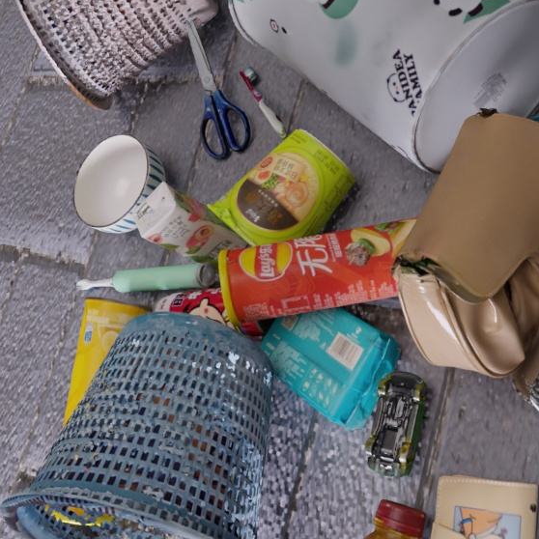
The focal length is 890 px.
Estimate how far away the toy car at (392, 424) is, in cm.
77.5
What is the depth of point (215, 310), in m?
0.891
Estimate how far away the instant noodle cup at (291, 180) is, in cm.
89.3
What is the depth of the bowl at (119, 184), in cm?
104.7
